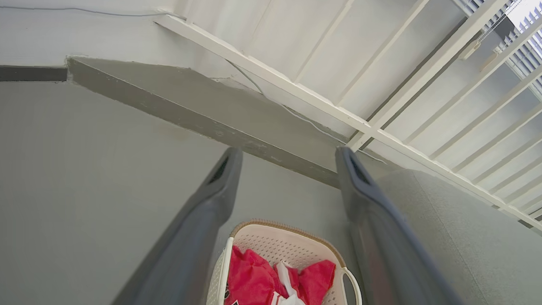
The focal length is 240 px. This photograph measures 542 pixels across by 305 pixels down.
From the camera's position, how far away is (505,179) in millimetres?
1174

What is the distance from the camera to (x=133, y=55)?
71.4 cm

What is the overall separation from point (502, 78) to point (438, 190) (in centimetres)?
68.6

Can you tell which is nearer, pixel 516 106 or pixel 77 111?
pixel 77 111

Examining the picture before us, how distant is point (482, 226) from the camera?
558mm

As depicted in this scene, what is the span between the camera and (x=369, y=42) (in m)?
0.949

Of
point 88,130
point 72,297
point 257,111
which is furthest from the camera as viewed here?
point 257,111

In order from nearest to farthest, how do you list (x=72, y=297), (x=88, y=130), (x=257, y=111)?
(x=72, y=297)
(x=88, y=130)
(x=257, y=111)

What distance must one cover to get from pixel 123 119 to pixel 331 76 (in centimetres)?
83.3

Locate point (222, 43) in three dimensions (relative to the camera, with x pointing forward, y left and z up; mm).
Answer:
(730, 153, 346)

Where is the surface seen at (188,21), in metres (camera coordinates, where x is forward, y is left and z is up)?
(0.686, 0.246, 0.391)

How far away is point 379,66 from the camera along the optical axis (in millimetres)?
1003

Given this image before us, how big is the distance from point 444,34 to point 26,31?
1.342 meters

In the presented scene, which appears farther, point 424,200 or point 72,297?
point 424,200

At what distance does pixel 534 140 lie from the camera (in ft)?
3.279

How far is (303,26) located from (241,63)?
35.1cm

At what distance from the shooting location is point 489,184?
1.204 metres

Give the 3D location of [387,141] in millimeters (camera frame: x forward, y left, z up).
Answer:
(981, -499, 45)

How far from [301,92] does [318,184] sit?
362mm

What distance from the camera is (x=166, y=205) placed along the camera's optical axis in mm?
569

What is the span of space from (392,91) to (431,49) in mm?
230

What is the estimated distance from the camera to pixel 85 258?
0.426 metres

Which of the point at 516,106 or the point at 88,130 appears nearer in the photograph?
the point at 88,130
